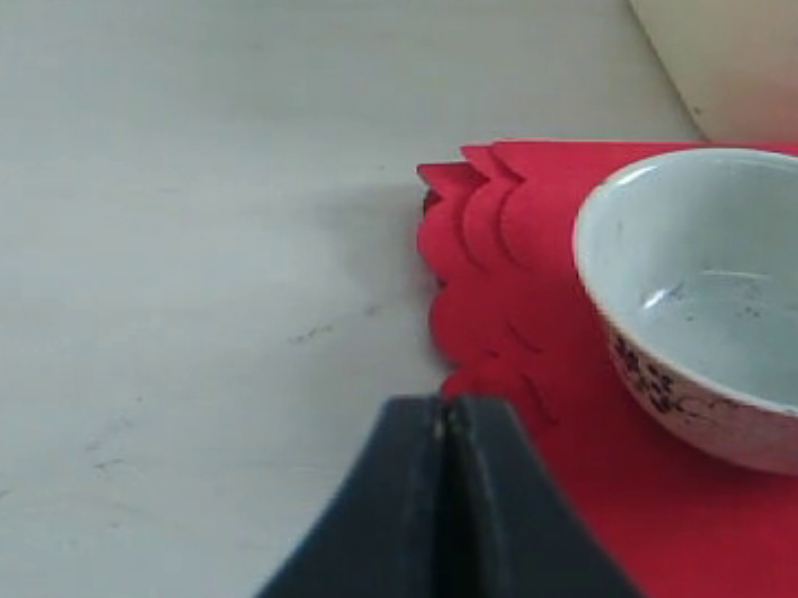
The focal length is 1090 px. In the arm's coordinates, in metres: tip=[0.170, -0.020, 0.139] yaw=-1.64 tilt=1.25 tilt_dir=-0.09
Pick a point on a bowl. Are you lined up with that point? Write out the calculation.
Bowl: at (794, 317)
Where the gripper would land if lowered vertically: below the image
Error right in the image: about 0.124 m
Error up in the image: about 0.186 m
Image right, in the arm's axes = (cos(yaw), sin(yaw)) = (cos(-1.64), sin(-1.64)) = (-0.069, -0.998)
Image up, in the arm's axes = (-sin(yaw), cos(yaw)) = (0.998, -0.069)
Move = error right * image right + error up * image up = 0.124 * (-0.069, -0.998) + 0.186 * (0.998, -0.069) = (0.177, -0.137) m
Goal = tip + move = (0.170, -0.020) + (0.177, -0.137) = (0.347, -0.157) m
Distance to move = sqrt(0.177^2 + (-0.137)^2) = 0.224 m
Lined up (within 0.02 m)? 0.224 >= 0.02, so no
